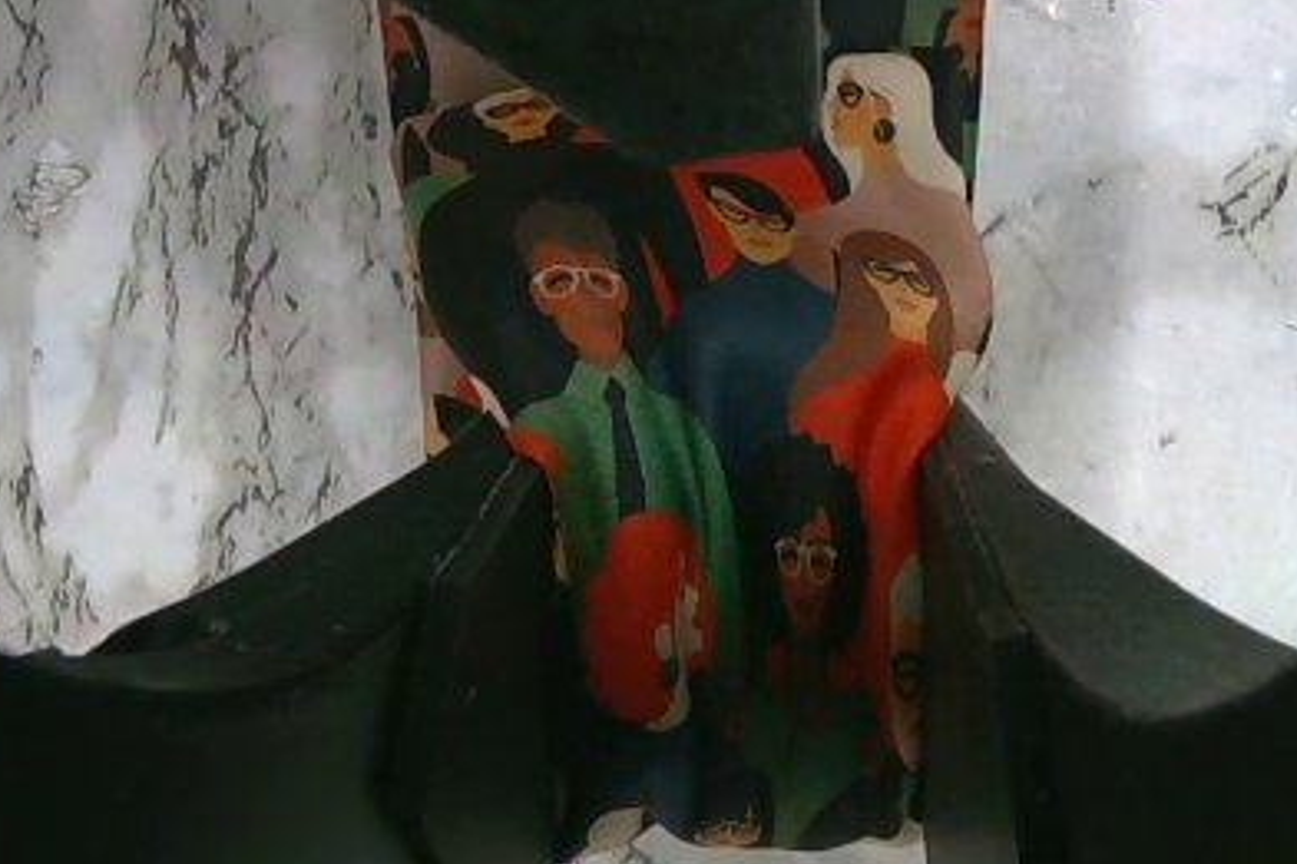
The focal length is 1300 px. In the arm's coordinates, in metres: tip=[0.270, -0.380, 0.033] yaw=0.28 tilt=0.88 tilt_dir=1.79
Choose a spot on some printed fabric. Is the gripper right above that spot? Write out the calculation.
Printed fabric: pixel (726, 349)
Going straight down, the gripper lands at: (751, 410)
Offset right in the picture: about -0.003 m
Offset up in the picture: about 0.010 m
Picture right, in the arm's axes = (cos(yaw), sin(yaw)) = (cos(0.28), sin(0.28)) = (0.961, 0.276)
Picture up, in the arm's axes = (-sin(yaw), cos(yaw)) = (-0.276, 0.961)
Move = offset right * picture right + offset up * picture up = -0.003 * (0.961, 0.276) + 0.010 * (-0.276, 0.961) = (-0.006, 0.009) m
Goal = tip + move = (0.270, -0.380) + (-0.006, 0.009) = (0.264, -0.371) m
Length of the move = sqrt((-0.006)^2 + 0.009^2) = 0.011 m
Lined up (within 0.02 m)? 0.011 < 0.02, so yes
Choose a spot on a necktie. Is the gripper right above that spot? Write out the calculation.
Necktie: pixel (633, 494)
Going straight down, the gripper lands at: (751, 410)
Offset right in the picture: about -0.011 m
Offset up in the picture: about -0.002 m
Picture right, in the arm's axes = (cos(yaw), sin(yaw)) = (cos(0.28), sin(0.28)) = (0.961, 0.276)
Picture up, in the arm's axes = (-sin(yaw), cos(yaw)) = (-0.276, 0.961)
Move = offset right * picture right + offset up * picture up = -0.011 * (0.961, 0.276) + (-0.002) * (-0.276, 0.961) = (-0.010, -0.005) m
Goal = tip + move = (0.270, -0.380) + (-0.010, -0.005) = (0.260, -0.385) m
Length of the move = sqrt((-0.010)^2 + (-0.005)^2) = 0.011 m
Lined up (within 0.02 m)? 0.011 < 0.02, so yes
